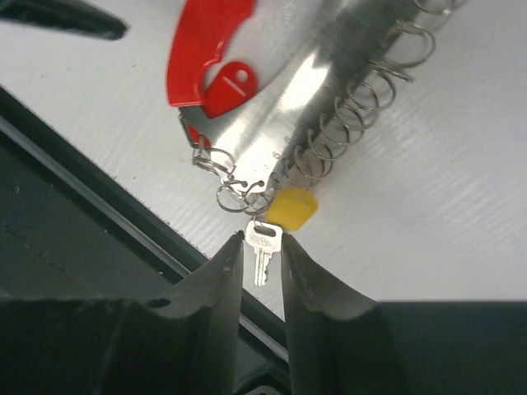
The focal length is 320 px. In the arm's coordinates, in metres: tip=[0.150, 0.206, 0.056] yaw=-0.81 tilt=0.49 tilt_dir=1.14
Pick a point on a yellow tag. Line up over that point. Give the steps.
Yellow tag: at (293, 206)
Where the gripper would land: (273, 204)
Gap right in the image ≈ 0.011 m
Gap up in the image ≈ 0.000 m
Image right, in the arm's axes = (cos(yaw), sin(yaw)) = (cos(-0.81), sin(-0.81)) = (0.689, -0.724)
Image up, in the arm's axes = (-sin(yaw), cos(yaw)) = (0.724, 0.689)
Move = gap right · image right + gap up · image up = 0.011 · (0.689, -0.724) + 0.000 · (0.724, 0.689) = (0.008, -0.008) m
Goal = tip + move = (0.150, 0.206) + (0.008, -0.008) = (0.158, 0.198) m
Length of the move = √(0.008² + (-0.008)²) = 0.011 m
Already lined up (within 0.02 m)? 0.011 < 0.02, so yes
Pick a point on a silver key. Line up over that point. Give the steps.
Silver key: at (266, 242)
Where the gripper would land: (273, 204)
Gap right in the image ≈ -0.006 m
Gap up in the image ≈ -0.032 m
Image right, in the arm's axes = (cos(yaw), sin(yaw)) = (cos(-0.81), sin(-0.81)) = (0.689, -0.724)
Image up, in the arm's axes = (-sin(yaw), cos(yaw)) = (0.724, 0.689)
Move = gap right · image right + gap up · image up = -0.006 · (0.689, -0.724) + (-0.032) · (0.724, 0.689) = (-0.027, -0.018) m
Goal = tip + move = (0.150, 0.206) + (-0.027, -0.018) = (0.123, 0.188) m
Length of the move = √((-0.027)² + (-0.018)²) = 0.032 m
Already lined up (within 0.02 m)? 0.032 ≥ 0.02, so no
